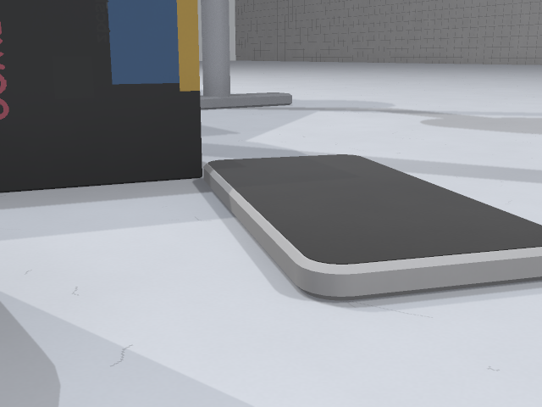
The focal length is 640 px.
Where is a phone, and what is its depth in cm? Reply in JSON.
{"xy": [373, 227], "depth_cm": 16.5}
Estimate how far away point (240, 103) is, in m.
0.63
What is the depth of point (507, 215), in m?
0.18
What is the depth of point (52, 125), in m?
0.25
